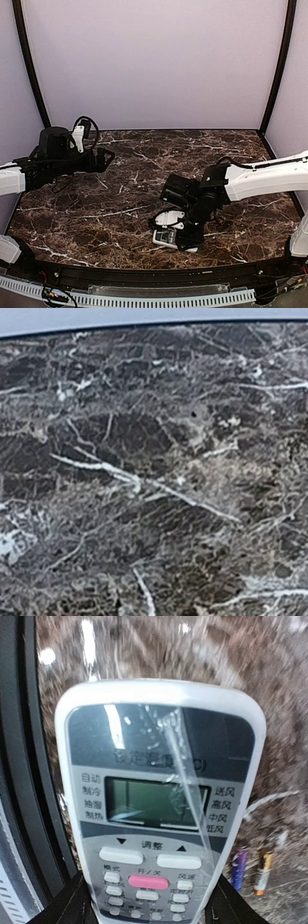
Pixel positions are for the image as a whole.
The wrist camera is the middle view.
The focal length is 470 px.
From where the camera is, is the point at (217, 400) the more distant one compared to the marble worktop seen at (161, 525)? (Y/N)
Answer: Y
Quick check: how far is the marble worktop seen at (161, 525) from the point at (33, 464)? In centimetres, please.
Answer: It comes to 11.8 centimetres.
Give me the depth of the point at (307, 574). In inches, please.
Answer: Around 14.7 inches.
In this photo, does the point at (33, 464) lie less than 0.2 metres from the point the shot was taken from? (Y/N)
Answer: N
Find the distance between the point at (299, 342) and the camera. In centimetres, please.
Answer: Around 63.1 centimetres.
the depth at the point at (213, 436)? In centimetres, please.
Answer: That's 45.5 centimetres.
